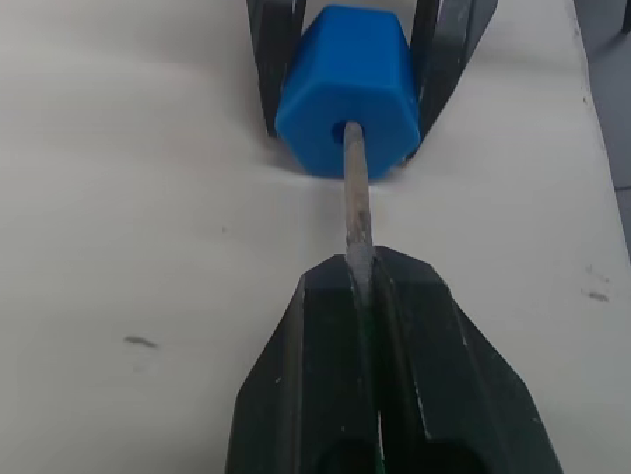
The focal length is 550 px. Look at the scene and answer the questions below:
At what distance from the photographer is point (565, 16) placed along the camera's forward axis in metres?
0.179

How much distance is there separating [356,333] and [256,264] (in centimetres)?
5.2

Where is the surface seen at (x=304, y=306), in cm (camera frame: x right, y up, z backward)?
(-0.2, -0.9, -7.2)

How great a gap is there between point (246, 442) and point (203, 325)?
0.049 meters

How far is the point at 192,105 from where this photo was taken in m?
0.141

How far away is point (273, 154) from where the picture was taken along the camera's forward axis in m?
0.135

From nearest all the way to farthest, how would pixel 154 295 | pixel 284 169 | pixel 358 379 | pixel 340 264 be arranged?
pixel 358 379, pixel 340 264, pixel 154 295, pixel 284 169

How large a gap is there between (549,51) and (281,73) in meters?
0.091

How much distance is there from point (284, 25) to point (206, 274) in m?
0.061

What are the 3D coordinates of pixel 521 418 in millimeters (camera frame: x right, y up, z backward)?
(23, -21, -63)

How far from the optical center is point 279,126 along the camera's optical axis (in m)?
0.127

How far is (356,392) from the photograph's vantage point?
0.203ft

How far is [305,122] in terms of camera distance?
4.92 inches

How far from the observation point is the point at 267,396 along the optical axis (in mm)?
65

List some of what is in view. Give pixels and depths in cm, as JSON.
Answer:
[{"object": "small blue plastic cube", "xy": [347, 91], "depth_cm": 11.8}]

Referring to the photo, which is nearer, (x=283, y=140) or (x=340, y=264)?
(x=340, y=264)

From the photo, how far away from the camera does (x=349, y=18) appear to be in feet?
0.420

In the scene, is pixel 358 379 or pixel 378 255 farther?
pixel 378 255
